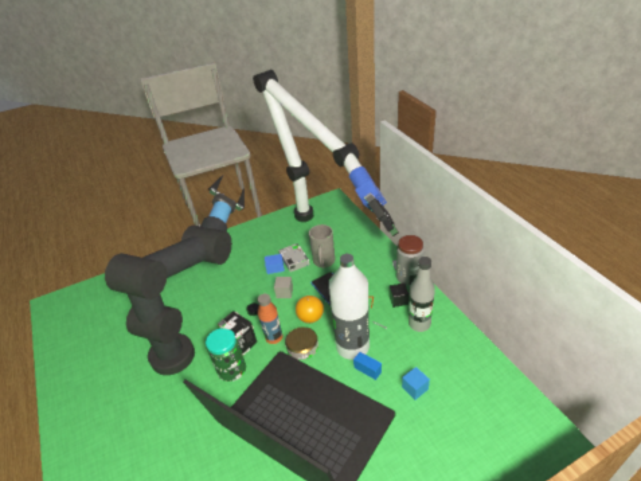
<question>closest to cam between the box at (294, 257) and the block at (367, 366)?</question>
<answer>The block.</answer>
<question>I need to know: is the mug at (321, 247) over 90 inches from the camera? (yes/no)</question>
<answer>No.</answer>
<question>How far is the mug at (321, 247) from the bottle at (350, 308)?</question>
<answer>13.8 inches.</answer>
<question>Give me the depth of the bottle at (350, 308).</question>
<answer>41.1 inches.</answer>
<question>Roughly how far is the box at (294, 257) from point (587, 289) in the actual scene?</question>
<answer>31.6 inches.</answer>
